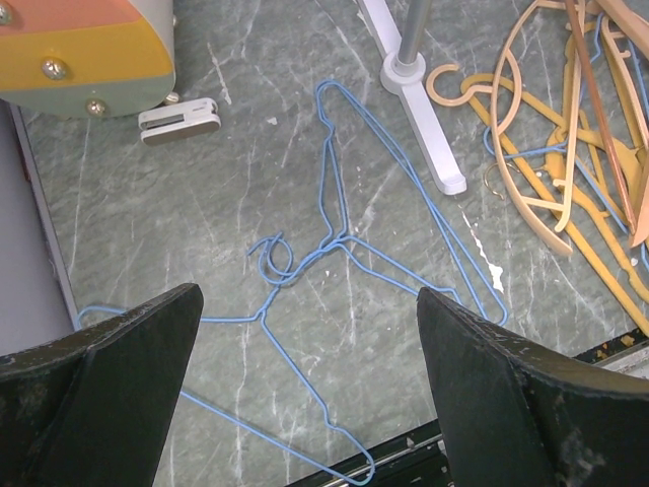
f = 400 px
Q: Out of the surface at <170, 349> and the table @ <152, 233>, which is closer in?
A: the surface at <170, 349>
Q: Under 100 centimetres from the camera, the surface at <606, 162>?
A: yes
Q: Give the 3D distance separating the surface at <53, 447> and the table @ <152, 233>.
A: 48.0 centimetres
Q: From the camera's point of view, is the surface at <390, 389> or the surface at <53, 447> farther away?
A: the surface at <390, 389>
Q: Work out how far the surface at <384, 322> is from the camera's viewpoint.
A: 49.1 centimetres
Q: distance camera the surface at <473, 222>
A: 51.3 centimetres
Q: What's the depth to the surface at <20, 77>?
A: 43.3 centimetres
